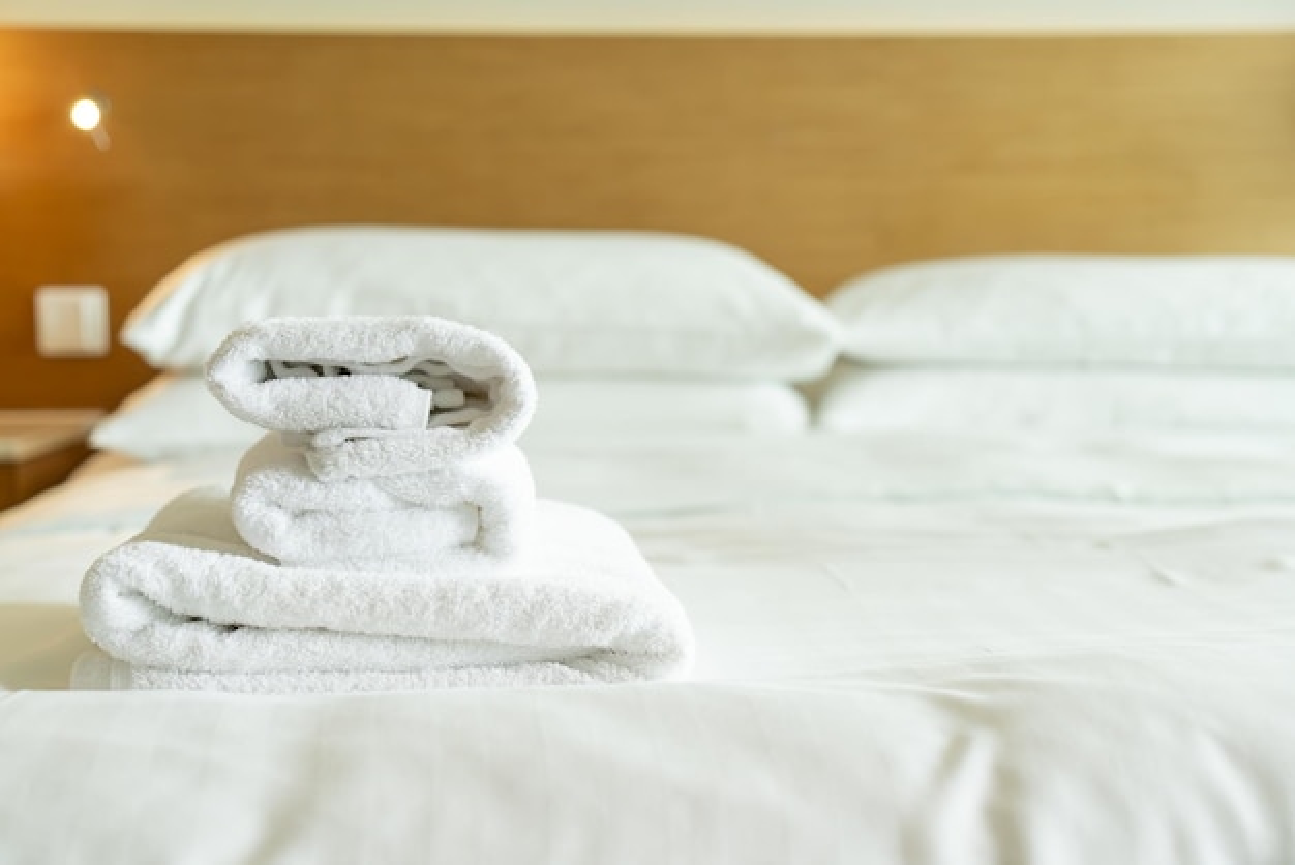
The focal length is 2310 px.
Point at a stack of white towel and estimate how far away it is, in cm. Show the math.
Position in the image: (377, 537)
Opposite edges: (108, 553), (634, 545)
Span in pixels = sqrt((634 - 108)^2 + (553 - 545)^2) = 526 px
Physical span ≈ 29.3 cm
Distance = focal length * physical span / span in pixels = 2310 * 29.3 / 526 = 128.7 cm
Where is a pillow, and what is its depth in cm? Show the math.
Position in the image: (507, 294)
Opposite edges: (160, 282), (830, 319)
Span in pixels = sqrt((830 - 160)^2 + (319 - 282)^2) = 671 px
Physical span ≈ 69.4 cm
Distance = focal length * physical span / span in pixels = 2310 * 69.4 / 671 = 238.9 cm
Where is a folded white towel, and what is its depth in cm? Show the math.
Position in the image: (375, 613)
Opposite edges: (81, 609), (685, 617)
Span in pixels = sqrt((685 - 81)^2 + (617 - 609)^2) = 604 px
Physical span ≈ 33.1 cm
Distance = focal length * physical span / span in pixels = 2310 * 33.1 / 604 = 126.6 cm
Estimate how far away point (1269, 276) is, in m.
2.536
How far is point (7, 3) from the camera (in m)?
2.728
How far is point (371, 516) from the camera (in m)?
1.299
